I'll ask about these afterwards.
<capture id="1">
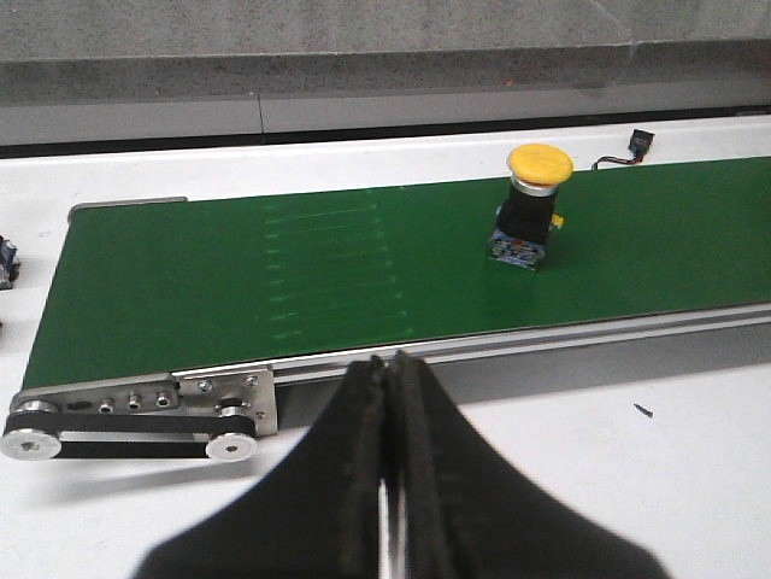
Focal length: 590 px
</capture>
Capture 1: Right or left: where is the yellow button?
right
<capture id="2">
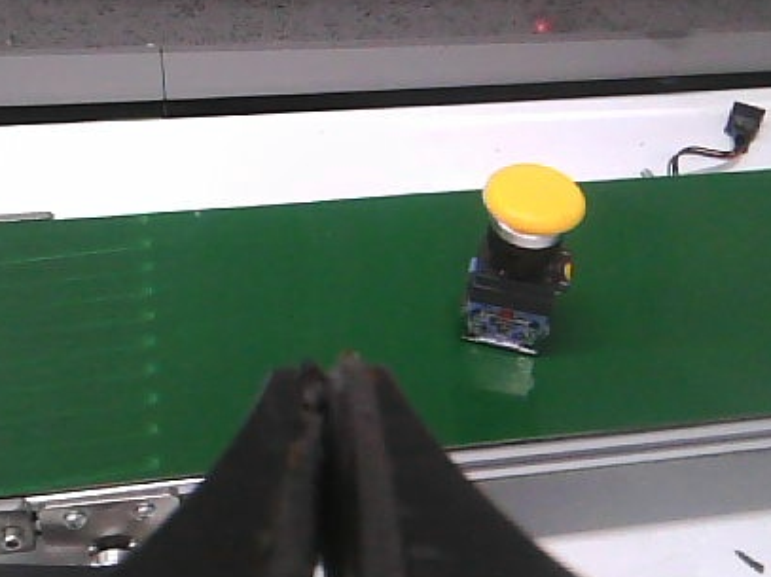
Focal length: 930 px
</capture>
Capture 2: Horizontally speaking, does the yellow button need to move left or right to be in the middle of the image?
left
